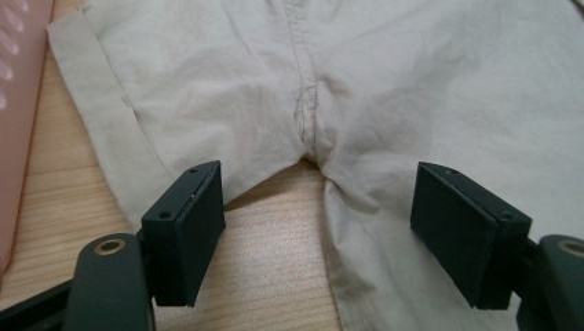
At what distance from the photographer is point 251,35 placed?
152 mm

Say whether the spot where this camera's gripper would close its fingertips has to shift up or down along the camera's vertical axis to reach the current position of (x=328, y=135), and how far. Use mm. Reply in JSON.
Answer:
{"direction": "up", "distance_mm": 18}

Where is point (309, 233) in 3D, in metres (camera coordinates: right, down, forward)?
(0.006, 0.023, 0.103)

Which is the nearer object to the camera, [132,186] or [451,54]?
[132,186]

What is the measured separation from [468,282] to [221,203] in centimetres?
6.8

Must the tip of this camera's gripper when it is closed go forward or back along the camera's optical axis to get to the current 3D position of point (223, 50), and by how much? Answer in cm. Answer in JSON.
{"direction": "forward", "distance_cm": 3.2}

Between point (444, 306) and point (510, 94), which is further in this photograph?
point (510, 94)

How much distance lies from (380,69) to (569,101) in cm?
8.5

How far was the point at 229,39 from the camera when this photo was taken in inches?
5.87

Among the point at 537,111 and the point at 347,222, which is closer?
the point at 347,222

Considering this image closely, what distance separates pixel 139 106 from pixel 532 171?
0.160 meters

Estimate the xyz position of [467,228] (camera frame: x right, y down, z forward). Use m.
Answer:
(0.040, 0.014, 0.067)

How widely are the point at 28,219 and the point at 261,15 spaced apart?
138mm

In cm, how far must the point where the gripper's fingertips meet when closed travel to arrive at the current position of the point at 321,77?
4.6

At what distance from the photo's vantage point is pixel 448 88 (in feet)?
0.436

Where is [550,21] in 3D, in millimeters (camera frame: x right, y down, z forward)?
(135, -75, 155)

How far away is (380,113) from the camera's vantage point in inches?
4.53

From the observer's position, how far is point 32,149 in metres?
0.119

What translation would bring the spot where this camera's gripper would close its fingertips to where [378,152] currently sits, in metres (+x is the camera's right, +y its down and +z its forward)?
(0.023, -0.013, 0.000)

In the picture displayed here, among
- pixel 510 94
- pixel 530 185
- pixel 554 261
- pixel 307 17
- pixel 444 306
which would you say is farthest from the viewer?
pixel 307 17

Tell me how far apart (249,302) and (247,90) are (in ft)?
0.270

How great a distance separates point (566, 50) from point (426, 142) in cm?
9.8

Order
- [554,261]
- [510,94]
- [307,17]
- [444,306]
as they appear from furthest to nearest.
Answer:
1. [307,17]
2. [510,94]
3. [444,306]
4. [554,261]

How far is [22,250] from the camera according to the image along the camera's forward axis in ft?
0.325

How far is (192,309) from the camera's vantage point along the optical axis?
0.091 meters

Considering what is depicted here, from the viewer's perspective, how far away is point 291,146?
0.111m

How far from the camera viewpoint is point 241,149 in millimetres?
114
